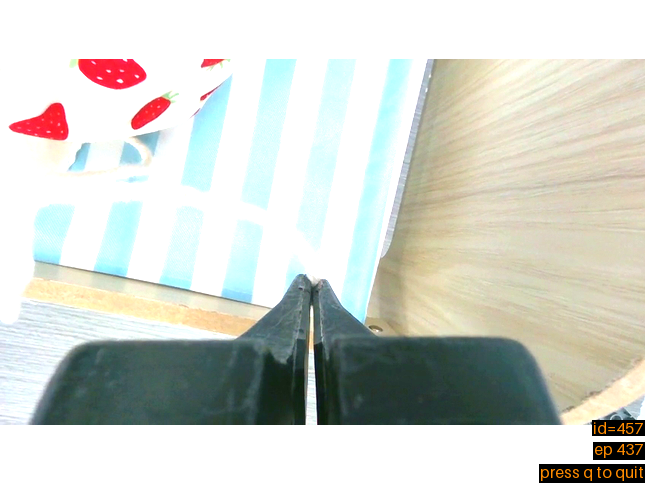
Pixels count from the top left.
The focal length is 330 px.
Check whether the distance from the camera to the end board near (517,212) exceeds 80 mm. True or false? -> True
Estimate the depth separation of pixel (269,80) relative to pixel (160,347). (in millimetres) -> 182 mm
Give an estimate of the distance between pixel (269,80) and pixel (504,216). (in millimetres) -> 166 mm
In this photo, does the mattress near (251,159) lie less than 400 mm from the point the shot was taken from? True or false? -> True
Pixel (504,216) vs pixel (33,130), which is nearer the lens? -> Pixel (33,130)
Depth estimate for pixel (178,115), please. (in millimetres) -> 144 mm
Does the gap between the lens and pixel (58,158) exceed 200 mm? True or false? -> False
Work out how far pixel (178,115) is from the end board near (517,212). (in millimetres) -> 154 mm
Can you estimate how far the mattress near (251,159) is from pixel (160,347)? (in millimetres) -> 197 mm
